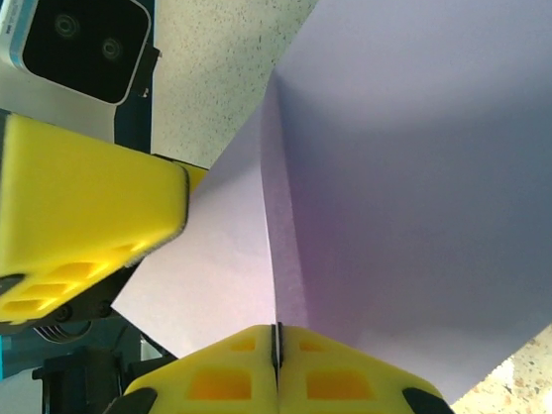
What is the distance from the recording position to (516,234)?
11.8cm

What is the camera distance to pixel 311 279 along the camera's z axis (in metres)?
0.149

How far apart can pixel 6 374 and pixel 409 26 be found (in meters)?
0.768

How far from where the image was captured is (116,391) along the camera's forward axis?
386 mm

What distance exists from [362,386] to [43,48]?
14.4 centimetres

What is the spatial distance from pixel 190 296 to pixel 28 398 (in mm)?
318

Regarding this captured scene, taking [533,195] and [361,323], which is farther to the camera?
[361,323]

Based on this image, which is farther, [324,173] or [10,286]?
[324,173]

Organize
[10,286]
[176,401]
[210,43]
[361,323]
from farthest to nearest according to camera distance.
[210,43], [361,323], [10,286], [176,401]

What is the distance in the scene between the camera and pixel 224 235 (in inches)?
5.31

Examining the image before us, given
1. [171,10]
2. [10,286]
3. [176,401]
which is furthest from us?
[171,10]

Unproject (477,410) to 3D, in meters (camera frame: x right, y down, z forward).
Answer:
(0.074, 0.075, 0.142)

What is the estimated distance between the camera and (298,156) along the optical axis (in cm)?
16.3

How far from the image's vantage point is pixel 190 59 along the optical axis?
0.448 meters

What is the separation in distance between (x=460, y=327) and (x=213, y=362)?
0.302 feet

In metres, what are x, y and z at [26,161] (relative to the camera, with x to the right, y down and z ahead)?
(-0.051, -0.009, 0.078)

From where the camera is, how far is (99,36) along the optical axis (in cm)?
14.5

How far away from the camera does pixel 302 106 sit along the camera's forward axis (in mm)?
167

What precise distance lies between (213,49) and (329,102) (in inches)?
10.27

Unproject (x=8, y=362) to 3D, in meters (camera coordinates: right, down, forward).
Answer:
(-0.441, 0.257, 0.631)

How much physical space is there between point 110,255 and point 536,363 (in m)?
0.132

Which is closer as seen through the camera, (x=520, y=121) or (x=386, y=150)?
(x=520, y=121)

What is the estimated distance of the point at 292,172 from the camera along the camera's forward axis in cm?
16.1
